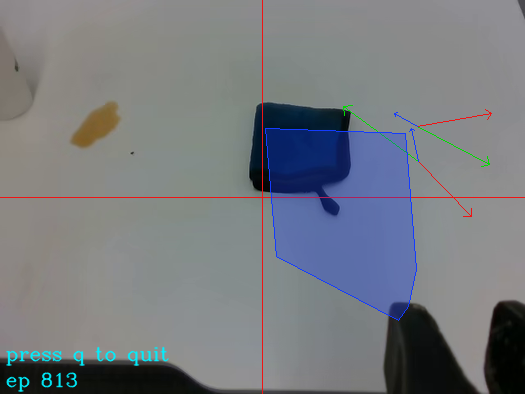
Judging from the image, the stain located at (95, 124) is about 73 millimeters long.
